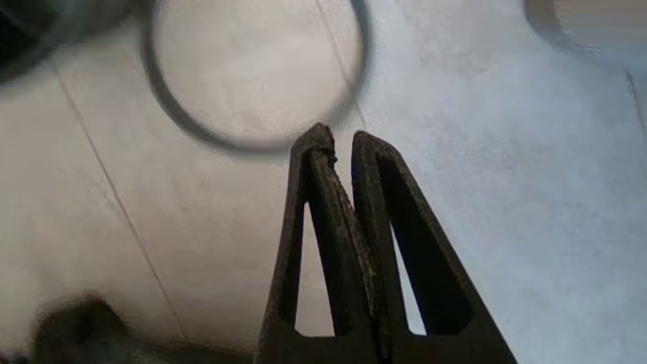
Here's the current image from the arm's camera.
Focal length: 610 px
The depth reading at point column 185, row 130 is 708 millimeters.
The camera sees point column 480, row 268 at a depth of 761 millimeters.
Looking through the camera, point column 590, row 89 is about 710 millimeters away.
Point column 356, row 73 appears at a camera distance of 697 millimeters.
